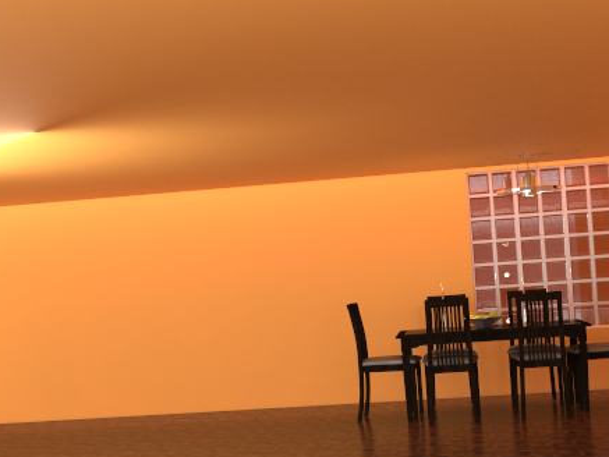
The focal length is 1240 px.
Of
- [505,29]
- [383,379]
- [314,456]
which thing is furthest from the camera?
[383,379]

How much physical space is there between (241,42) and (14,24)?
0.76 meters

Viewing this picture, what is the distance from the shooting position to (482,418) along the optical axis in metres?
8.02

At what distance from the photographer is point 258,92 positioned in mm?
4827

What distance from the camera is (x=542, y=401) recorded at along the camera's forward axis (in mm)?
8761

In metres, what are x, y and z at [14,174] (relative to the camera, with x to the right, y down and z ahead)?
(-1.70, -0.31, 7.22)

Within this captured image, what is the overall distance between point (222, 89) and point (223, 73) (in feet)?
1.18

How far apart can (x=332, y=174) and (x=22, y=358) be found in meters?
3.03

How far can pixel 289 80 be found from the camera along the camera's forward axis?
15.1ft

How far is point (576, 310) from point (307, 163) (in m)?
2.77

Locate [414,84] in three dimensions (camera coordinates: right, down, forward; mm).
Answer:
(432, -565, 4914)

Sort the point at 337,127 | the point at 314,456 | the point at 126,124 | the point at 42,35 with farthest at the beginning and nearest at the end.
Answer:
the point at 314,456, the point at 337,127, the point at 126,124, the point at 42,35

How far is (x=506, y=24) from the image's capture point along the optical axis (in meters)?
3.85

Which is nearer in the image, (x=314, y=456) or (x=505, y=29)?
(x=505, y=29)

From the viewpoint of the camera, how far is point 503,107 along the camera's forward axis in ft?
19.2

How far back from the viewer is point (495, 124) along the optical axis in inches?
255

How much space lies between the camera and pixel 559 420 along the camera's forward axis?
7.67 meters

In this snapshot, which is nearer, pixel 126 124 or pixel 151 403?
pixel 126 124

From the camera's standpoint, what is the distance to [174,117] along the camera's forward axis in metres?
5.35

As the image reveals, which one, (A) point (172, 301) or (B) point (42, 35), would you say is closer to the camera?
(B) point (42, 35)

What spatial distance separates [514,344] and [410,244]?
1.10 meters

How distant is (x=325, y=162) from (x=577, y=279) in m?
2.61

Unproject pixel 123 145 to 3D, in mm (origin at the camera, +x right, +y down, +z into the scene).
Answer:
(-907, -413, 6197)
